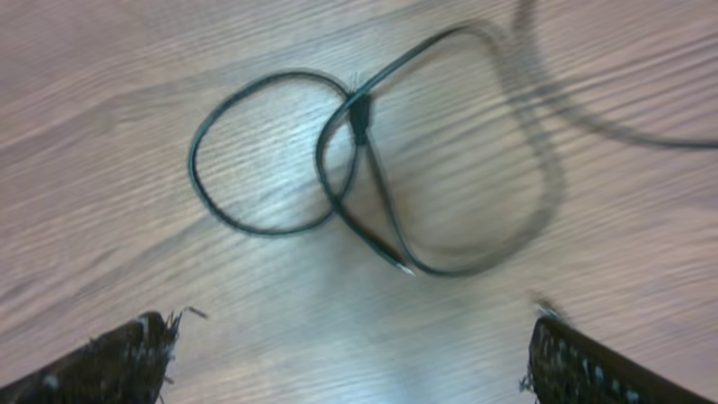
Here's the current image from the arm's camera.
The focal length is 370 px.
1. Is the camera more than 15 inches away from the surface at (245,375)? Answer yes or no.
No
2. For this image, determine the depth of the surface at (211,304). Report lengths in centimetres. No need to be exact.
It's 28 centimetres away.
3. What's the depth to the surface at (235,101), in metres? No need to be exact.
0.26 metres, roughly.
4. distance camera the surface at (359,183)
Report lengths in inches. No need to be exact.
Close to 10 inches.
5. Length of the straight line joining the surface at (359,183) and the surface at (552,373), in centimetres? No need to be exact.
19 centimetres
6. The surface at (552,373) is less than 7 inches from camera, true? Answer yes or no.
Yes
